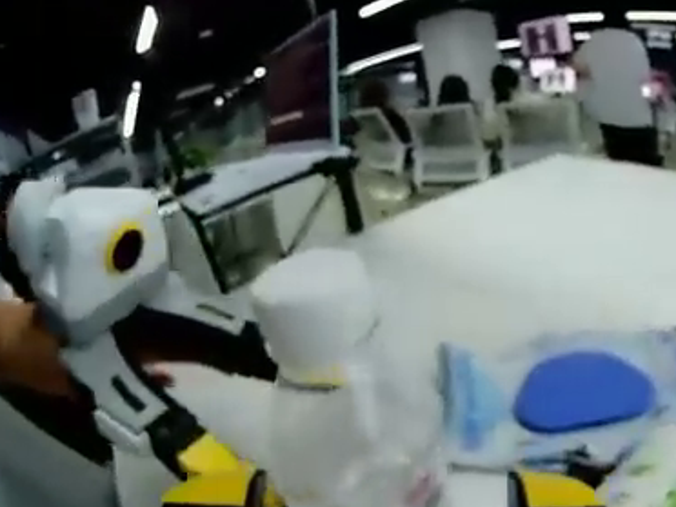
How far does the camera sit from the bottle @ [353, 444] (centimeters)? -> Maybe 9.5 centimetres.
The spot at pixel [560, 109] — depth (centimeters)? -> 181.4 centimetres, roughly.
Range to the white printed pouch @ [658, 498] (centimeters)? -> Close to 8.5 centimetres.
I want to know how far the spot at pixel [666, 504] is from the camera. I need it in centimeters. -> Its depth is about 8.1 centimetres.
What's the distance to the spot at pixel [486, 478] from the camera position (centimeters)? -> The spot at pixel [486, 478] sits about 19.5 centimetres away.
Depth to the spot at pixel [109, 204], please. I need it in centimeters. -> 16.5 centimetres from the camera.
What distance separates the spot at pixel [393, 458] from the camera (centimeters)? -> Roughly 9.6 centimetres.
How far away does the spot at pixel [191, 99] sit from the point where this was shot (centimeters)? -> Roughly 457.0 centimetres.
